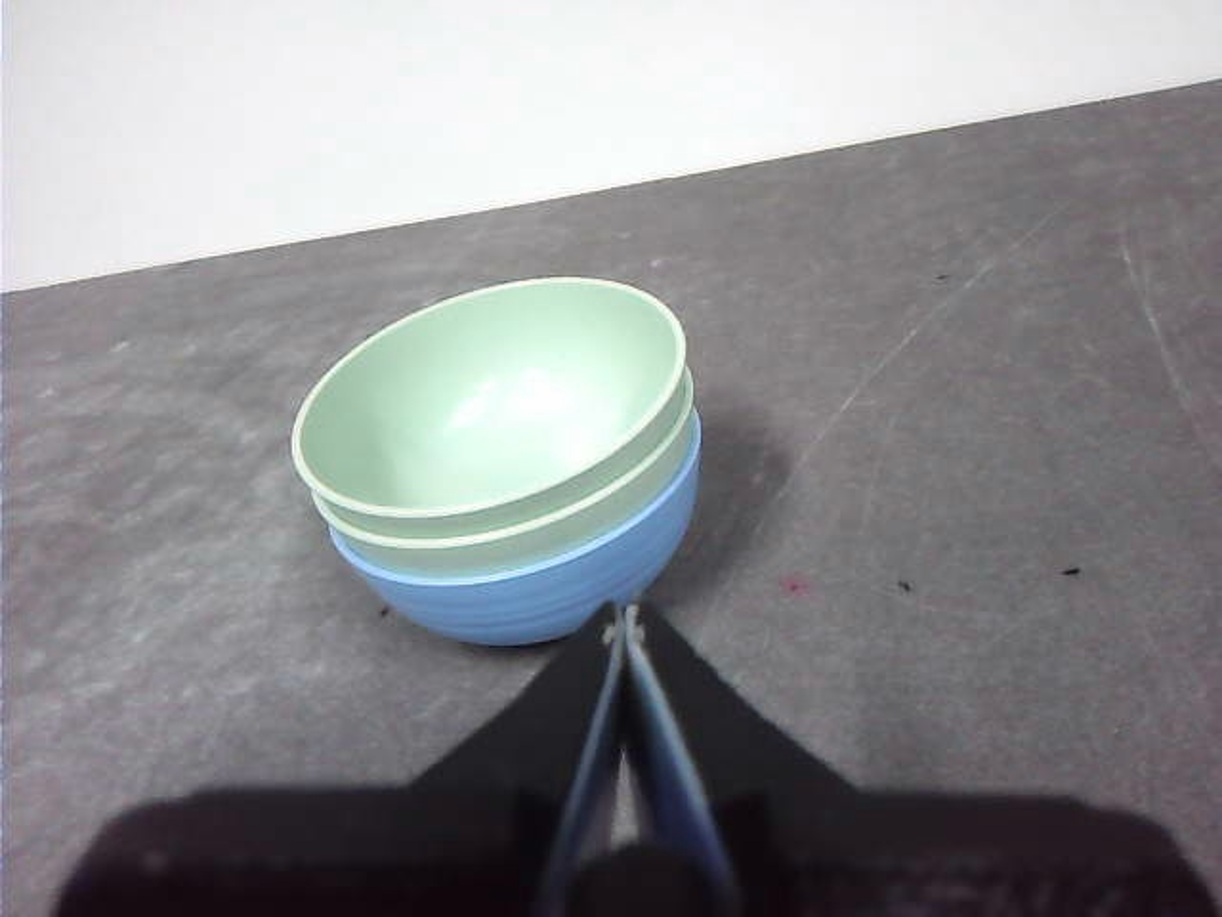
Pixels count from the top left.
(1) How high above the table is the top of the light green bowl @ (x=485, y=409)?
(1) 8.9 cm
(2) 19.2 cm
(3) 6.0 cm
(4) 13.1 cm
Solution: 1
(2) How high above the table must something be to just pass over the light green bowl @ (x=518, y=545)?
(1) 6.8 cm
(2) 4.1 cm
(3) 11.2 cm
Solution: 1
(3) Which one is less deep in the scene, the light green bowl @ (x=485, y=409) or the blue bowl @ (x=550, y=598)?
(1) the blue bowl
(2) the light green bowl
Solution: 1
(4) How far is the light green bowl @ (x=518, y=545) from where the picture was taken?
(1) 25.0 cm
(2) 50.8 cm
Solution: 1
